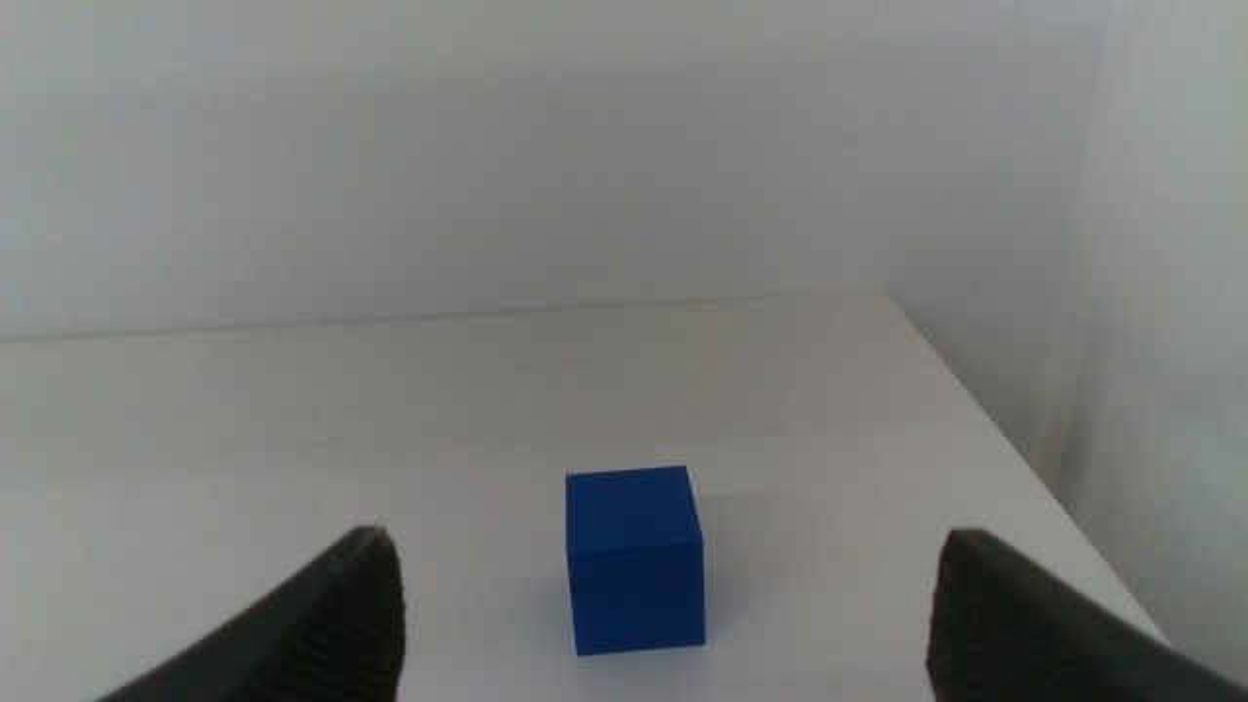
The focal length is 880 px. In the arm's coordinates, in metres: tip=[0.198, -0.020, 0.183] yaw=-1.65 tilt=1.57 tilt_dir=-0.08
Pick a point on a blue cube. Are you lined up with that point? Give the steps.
Blue cube: pixel (634, 556)
Spot straight below the gripper: below the picture
Error right in the picture ≈ -0.010 m
Error up in the picture ≈ 0.169 m
Picture right, in the arm's axes = (cos(yaw), sin(yaw)) = (cos(-1.65), sin(-1.65)) = (-0.079, -0.997)
Picture up, in the arm's axes = (-sin(yaw), cos(yaw)) = (0.997, -0.079)
Move = error right × picture right + error up × picture up = -0.010 × (-0.079, -0.997) + 0.169 × (0.997, -0.079) = (0.169, -0.003) m
New position = tip + move = (0.198, -0.020) + (0.169, -0.003) = (0.367, -0.023) m
Distance to move = √(0.169² + (-0.003)²) = 0.169 m
Lined up (within 0.02 m)? 0.169 ≥ 0.02, so no
